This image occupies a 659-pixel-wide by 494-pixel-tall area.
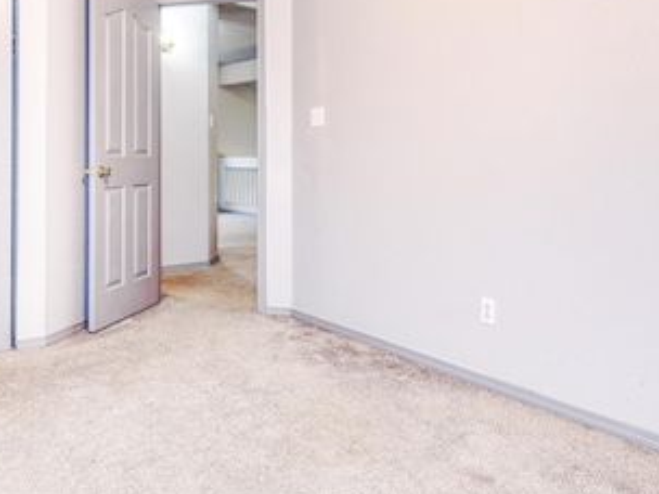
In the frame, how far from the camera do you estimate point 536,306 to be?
2804 mm

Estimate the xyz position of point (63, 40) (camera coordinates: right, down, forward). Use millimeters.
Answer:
(-1446, -1126, 3412)

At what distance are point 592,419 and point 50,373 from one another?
231 centimetres

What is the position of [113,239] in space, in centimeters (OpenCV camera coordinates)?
(-127, -5, 381)

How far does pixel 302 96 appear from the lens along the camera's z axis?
386 centimetres

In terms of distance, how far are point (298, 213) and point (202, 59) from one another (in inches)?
98.3

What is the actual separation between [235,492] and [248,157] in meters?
9.70

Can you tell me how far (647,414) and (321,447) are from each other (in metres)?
1.15

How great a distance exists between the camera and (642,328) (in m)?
2.47

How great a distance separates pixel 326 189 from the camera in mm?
3785

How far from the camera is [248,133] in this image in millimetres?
11977

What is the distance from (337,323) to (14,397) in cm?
174

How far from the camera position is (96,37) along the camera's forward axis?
11.5ft

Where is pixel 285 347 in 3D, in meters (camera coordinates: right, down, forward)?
(-0.25, 0.52, 3.54)

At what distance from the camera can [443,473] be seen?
2.23 meters

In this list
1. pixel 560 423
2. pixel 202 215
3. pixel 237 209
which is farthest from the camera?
pixel 237 209

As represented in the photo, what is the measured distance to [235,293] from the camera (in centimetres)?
483

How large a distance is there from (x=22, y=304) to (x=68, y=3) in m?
1.64

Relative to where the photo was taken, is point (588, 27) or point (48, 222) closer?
point (588, 27)

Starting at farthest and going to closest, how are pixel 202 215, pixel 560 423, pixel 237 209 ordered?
1. pixel 237 209
2. pixel 202 215
3. pixel 560 423

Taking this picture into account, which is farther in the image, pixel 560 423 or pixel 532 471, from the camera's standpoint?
pixel 560 423

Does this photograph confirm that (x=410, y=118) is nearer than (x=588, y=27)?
No

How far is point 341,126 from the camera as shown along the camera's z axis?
3635 mm
